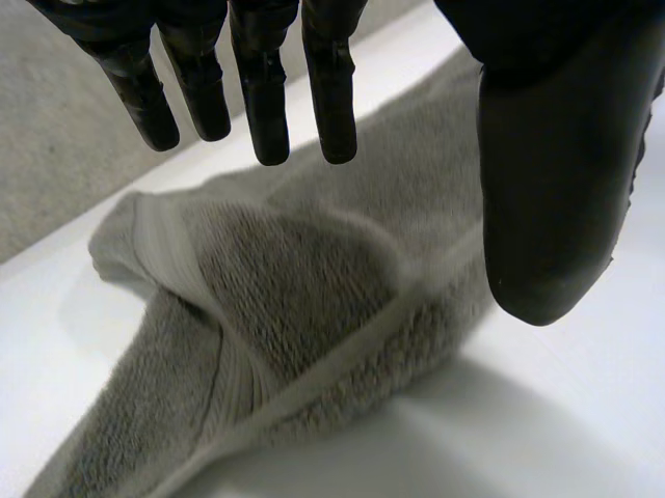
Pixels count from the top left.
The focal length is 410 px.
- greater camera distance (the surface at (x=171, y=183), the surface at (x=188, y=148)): the surface at (x=188, y=148)
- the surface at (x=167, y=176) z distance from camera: 62.2 centimeters
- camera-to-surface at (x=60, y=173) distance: 61.8 centimeters
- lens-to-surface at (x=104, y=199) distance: 65.7 centimeters
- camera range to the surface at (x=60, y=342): 33.7 centimeters
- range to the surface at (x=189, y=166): 61.7 centimeters
